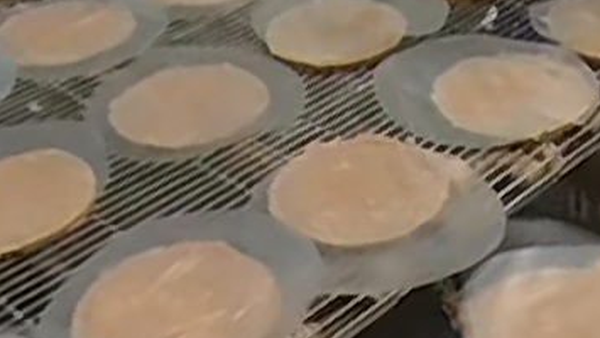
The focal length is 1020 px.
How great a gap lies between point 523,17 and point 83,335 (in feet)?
1.155

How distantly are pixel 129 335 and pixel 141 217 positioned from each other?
0.091 metres

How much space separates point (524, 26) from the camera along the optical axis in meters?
0.631

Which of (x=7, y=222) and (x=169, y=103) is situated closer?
(x=7, y=222)

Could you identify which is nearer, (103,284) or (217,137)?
(103,284)

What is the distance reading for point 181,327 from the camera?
433mm

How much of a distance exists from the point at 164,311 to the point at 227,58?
227 millimetres

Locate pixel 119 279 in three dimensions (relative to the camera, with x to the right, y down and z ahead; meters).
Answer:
(-0.081, 0.050, 0.460)

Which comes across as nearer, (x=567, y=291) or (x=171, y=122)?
(x=567, y=291)

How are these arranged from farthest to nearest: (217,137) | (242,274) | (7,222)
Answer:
(217,137), (7,222), (242,274)

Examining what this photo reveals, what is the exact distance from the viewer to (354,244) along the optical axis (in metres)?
0.472

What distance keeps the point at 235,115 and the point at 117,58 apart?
0.369ft

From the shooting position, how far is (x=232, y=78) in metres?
0.609

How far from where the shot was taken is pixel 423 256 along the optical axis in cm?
46.6

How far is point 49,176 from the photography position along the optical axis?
0.532 metres

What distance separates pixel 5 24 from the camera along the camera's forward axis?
0.695 meters

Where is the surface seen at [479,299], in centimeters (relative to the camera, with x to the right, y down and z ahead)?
(8.5, 6.2, 47.8)

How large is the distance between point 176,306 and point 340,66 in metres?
0.221

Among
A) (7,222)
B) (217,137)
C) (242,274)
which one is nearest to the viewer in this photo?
(242,274)

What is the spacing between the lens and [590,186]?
0.813m

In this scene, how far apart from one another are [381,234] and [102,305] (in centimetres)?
13.0

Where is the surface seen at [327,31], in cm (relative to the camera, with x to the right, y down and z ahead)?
(1.7, -8.7, 64.7)

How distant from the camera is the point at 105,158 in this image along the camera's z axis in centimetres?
54.4
